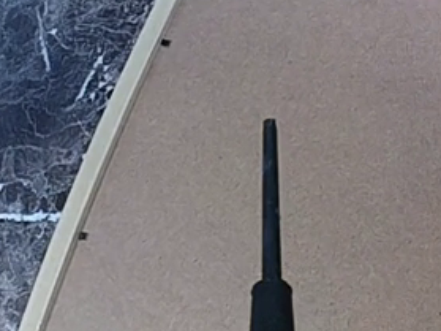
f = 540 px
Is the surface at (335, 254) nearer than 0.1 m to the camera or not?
No.

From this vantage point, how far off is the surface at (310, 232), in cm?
About 24.8 cm.

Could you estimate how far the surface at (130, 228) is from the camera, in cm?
About 30.3 cm.

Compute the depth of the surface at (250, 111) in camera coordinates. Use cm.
About 28.8 cm.

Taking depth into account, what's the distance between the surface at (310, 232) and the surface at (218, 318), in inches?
About 2.4 in.

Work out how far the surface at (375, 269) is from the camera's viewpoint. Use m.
About 0.227 m.

